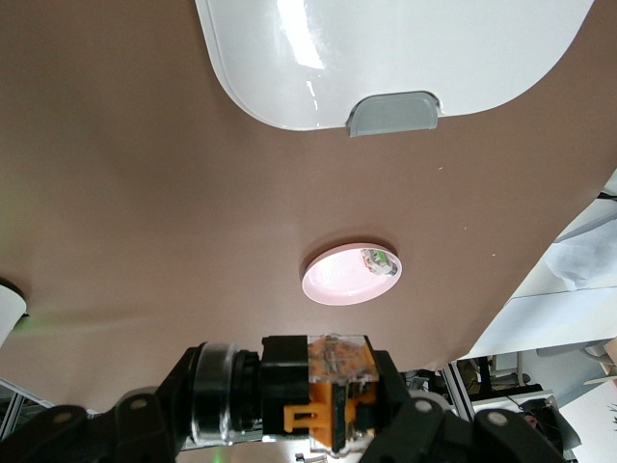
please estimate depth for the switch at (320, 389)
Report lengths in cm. It's 12.2 centimeters away.
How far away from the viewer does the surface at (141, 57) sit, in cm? It's roughly 35.2 centimeters from the lens.
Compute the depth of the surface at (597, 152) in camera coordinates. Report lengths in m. Maybe 0.543 meters.
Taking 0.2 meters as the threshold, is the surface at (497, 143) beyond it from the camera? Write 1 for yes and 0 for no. 1
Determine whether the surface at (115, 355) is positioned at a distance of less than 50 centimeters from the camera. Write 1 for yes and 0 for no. 0
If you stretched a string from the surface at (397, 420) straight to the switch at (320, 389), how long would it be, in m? Approximately 0.027 meters.
